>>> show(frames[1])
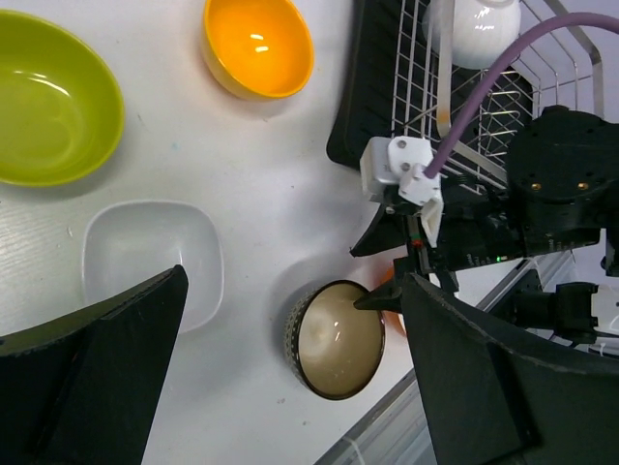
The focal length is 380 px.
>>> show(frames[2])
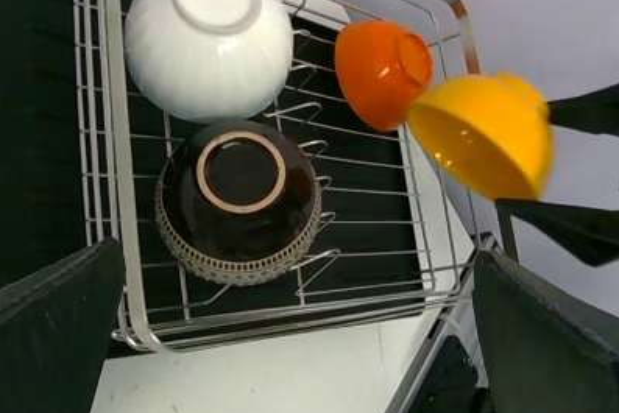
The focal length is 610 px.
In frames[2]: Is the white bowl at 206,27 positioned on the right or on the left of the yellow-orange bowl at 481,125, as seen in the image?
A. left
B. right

A.

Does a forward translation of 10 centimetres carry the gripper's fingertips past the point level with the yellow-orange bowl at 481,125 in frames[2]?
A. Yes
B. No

B.

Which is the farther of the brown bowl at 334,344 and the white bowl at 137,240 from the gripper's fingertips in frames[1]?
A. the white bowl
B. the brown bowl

B.

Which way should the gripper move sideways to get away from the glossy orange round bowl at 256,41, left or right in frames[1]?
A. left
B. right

B.

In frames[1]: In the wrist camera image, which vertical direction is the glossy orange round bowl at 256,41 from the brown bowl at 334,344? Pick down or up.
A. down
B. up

B.

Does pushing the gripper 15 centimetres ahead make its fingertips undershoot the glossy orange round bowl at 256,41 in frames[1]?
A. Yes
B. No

A.

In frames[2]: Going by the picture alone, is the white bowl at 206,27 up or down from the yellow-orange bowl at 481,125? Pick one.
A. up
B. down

A.

